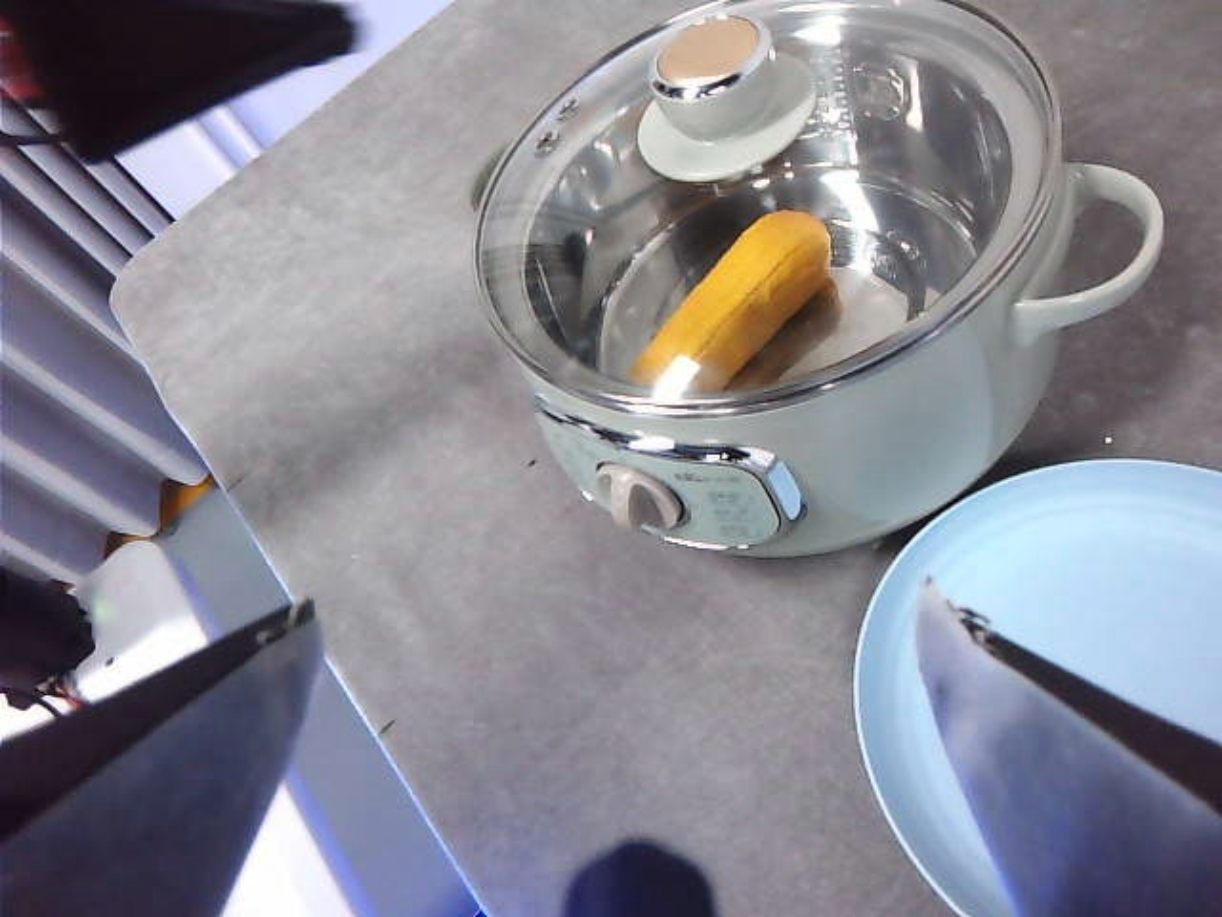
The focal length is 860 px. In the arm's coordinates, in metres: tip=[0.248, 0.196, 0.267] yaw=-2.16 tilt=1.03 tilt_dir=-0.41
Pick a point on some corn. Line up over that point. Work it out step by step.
Corn: pixel (778, 262)
Spot straight below the gripper: (803, 908)
Error right in the picture: about 0.028 m (as if seen from straight overhead; perspective puts the point's pixel left of the landing spot)
Error up in the picture: about 0.242 m
Picture right, in the arm's axes = (cos(yaw), sin(yaw)) = (cos(-2.16), sin(-2.16)) = (-0.556, -0.831)
Picture up, in the arm's axes = (-sin(yaw), cos(yaw)) = (0.831, -0.556)
Move = error right * picture right + error up * picture up = 0.028 * (-0.556, -0.831) + 0.242 * (0.831, -0.556) = (0.186, -0.158) m
New position = tip + move = (0.248, 0.196) + (0.186, -0.158) = (0.434, 0.038) m
Distance to move = sqrt(0.186^2 + (-0.158)^2) = 0.244 m
Lined up before the move (within 0.02 m)? 0.244 >= 0.02, so no
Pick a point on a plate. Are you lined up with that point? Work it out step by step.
Plate: pixel (1089, 558)
Spot straight below the gripper: (803, 908)
Error right in the picture: about 0.133 m
Error up in the picture: about 0.123 m
Picture right, in the arm's axes = (cos(yaw), sin(yaw)) = (cos(-2.16), sin(-2.16)) = (-0.556, -0.831)
Picture up, in the arm's axes = (-sin(yaw), cos(yaw)) = (0.831, -0.556)
Move = error right * picture right + error up * picture up = 0.133 * (-0.556, -0.831) + 0.123 * (0.831, -0.556) = (0.028, -0.179) m
New position = tip + move = (0.248, 0.196) + (0.028, -0.179) = (0.276, 0.017) m
Distance to move = sqrt(0.028^2 + (-0.179)^2) = 0.181 m
Lined up (within 0.02 m)? 0.181 >= 0.02, so no
